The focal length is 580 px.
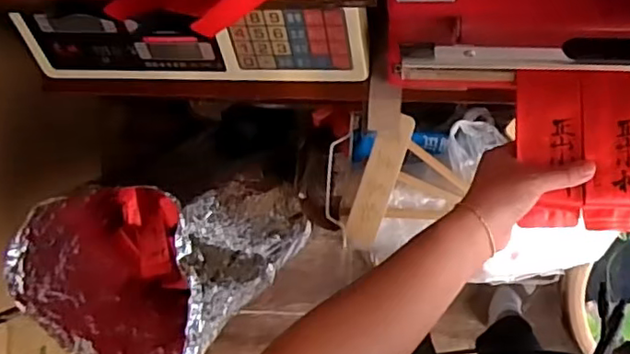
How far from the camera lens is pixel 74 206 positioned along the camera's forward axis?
3.647 feet

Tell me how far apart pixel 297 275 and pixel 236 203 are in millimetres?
378

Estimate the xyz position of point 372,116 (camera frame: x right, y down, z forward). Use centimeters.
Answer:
(6.0, -6.2, 57.9)

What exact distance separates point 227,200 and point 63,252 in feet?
1.054

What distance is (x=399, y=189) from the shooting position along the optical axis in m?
0.710

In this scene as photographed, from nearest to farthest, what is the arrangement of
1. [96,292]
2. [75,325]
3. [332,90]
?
[332,90]
[75,325]
[96,292]

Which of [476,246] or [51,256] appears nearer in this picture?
[476,246]

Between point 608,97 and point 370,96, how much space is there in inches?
8.75

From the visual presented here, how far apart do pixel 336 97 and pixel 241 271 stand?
52.4 cm

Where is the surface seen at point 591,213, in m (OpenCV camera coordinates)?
(0.232, 0.031, 0.462)

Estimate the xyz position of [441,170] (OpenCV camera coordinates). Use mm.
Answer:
(157, -9, 696)

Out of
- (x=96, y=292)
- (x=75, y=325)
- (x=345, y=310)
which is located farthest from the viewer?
(x=96, y=292)

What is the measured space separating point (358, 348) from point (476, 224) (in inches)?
4.94

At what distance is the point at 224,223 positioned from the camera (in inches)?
39.13

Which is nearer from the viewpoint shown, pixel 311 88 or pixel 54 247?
pixel 311 88

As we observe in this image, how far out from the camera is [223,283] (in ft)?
3.260

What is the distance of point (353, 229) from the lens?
2.341 ft

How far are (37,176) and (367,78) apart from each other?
967 mm

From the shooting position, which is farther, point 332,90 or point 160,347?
point 160,347

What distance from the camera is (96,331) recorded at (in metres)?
1.076

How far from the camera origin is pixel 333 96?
0.587m

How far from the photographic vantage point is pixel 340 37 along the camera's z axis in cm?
51.6

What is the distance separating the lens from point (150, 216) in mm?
1181
